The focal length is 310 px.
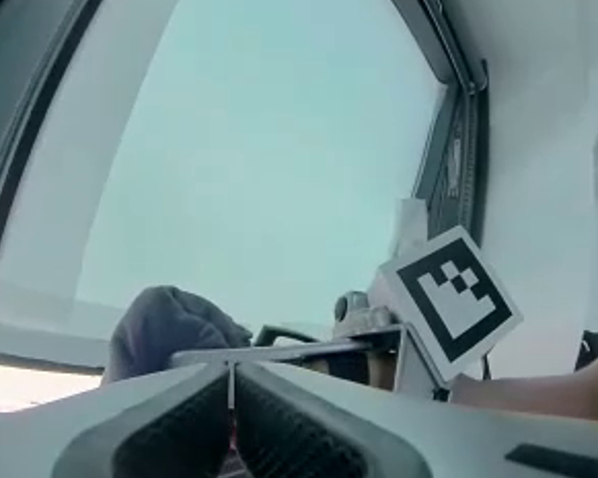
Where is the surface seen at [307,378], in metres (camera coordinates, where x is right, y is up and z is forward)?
(0.004, -0.045, 0.098)

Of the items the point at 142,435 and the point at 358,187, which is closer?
the point at 142,435

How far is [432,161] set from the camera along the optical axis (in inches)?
30.12

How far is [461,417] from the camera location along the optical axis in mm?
75

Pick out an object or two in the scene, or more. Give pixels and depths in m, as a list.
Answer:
- cloth (171, 329): 0.164 m

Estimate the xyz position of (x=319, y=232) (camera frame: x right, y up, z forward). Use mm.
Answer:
(36, 10, 543)

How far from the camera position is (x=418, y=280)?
16.2 centimetres

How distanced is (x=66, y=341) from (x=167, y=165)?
23.0 cm

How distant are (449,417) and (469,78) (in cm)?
89.0

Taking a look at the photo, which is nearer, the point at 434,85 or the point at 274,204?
the point at 274,204

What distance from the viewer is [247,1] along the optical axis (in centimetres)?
33.4

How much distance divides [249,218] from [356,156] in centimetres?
26.0

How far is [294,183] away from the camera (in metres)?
0.472

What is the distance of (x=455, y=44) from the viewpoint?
0.614 meters

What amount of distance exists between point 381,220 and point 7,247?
2.161 feet

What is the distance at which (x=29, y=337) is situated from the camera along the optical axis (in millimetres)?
237

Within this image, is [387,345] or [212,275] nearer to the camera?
[387,345]

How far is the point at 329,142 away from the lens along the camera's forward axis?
507 millimetres
